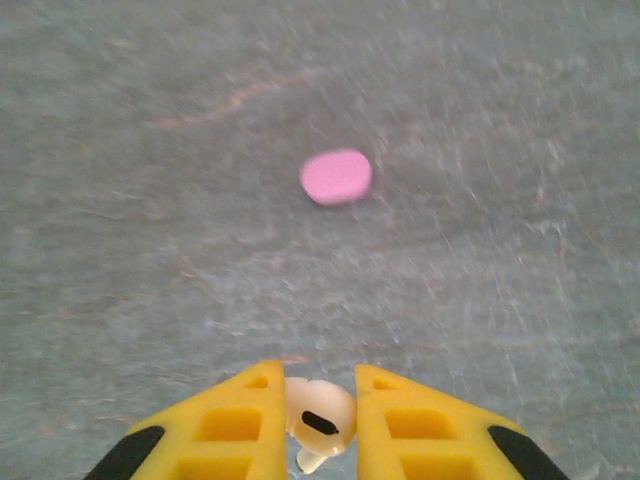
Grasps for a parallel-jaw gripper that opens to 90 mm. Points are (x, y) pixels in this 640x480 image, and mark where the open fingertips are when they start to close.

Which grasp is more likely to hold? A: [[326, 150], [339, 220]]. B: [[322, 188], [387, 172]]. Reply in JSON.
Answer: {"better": "A", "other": "finger_hits_object"}

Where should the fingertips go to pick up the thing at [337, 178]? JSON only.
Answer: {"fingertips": [[299, 172], [380, 196]]}

